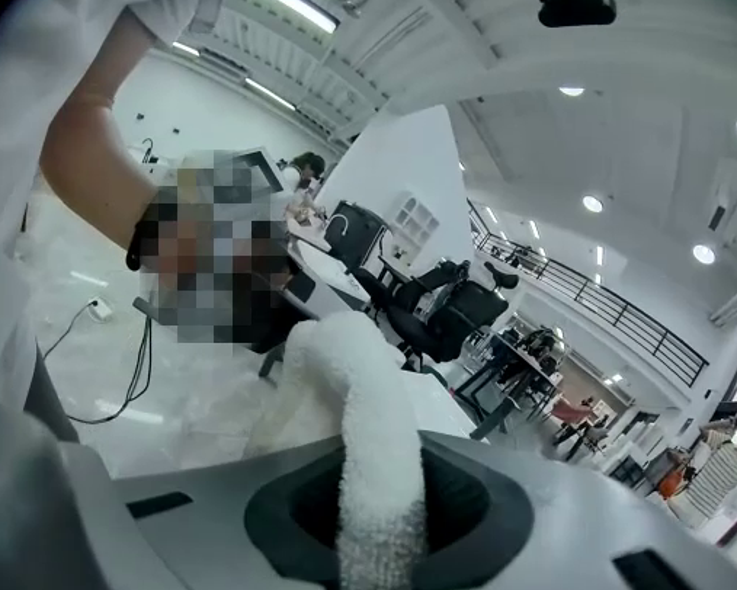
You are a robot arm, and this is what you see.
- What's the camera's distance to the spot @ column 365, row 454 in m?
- 0.07 meters
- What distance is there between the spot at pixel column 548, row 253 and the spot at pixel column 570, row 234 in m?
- 0.96 meters
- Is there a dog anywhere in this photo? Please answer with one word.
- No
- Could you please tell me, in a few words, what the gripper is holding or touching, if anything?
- A fluffy white object
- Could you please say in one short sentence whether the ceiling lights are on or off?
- The ceiling lights are on.
